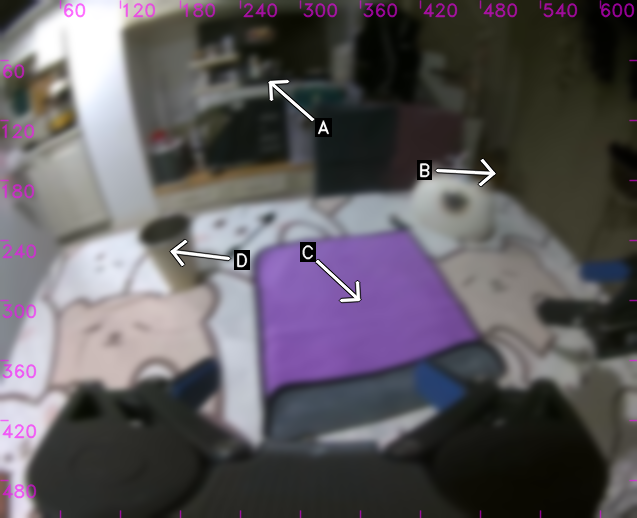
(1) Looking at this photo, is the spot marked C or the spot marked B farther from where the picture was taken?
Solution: the spot marked B
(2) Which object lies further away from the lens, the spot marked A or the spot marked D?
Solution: the spot marked A
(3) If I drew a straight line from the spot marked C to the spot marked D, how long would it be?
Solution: 27 centimeters
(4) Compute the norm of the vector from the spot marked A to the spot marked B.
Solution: 211 centimeters
